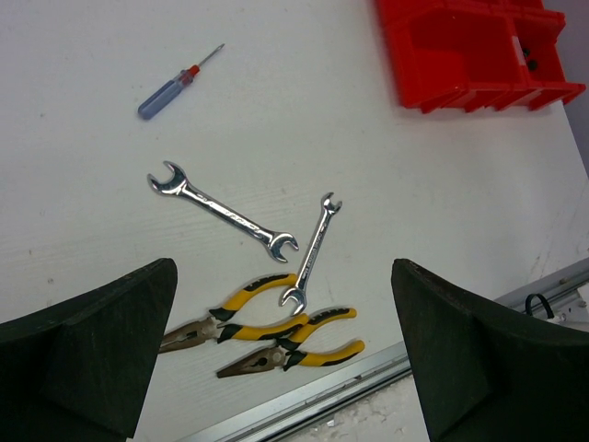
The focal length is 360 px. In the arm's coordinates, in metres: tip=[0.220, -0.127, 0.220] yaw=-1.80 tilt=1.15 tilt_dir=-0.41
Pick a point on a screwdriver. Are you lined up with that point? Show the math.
Screwdriver: pixel (172, 87)
Where the gripper would land if lowered straight down: (204, 291)
Error right in the image ~ -0.046 m
Error up in the image ~ 0.207 m
Image right, in the arm's axes = (cos(yaw), sin(yaw)) = (cos(-1.80), sin(-1.80)) = (-0.227, -0.974)
Image up, in the arm's axes = (-sin(yaw), cos(yaw)) = (0.974, -0.227)
Move = error right * image right + error up * image up = -0.046 * (-0.227, -0.974) + 0.207 * (0.974, -0.227) = (0.212, -0.002) m
Goal = tip + move = (0.220, -0.127) + (0.212, -0.002) = (0.432, -0.129) m
Distance to move = sqrt(0.212**2 + (-0.002)**2) = 0.212 m
Lined up (within 0.02 m)? 0.212 >= 0.02, so no
